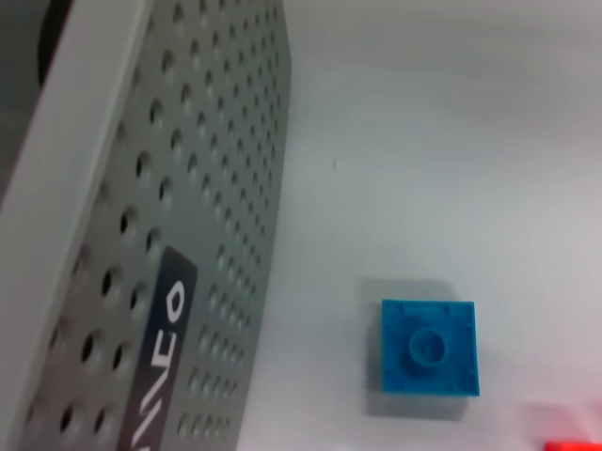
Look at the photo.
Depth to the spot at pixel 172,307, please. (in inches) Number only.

4.6

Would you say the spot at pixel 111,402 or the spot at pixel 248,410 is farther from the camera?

spot at pixel 248,410

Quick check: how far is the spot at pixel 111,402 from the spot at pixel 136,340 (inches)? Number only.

0.4

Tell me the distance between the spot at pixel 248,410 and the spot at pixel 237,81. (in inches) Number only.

4.7

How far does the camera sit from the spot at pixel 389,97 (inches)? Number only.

9.7

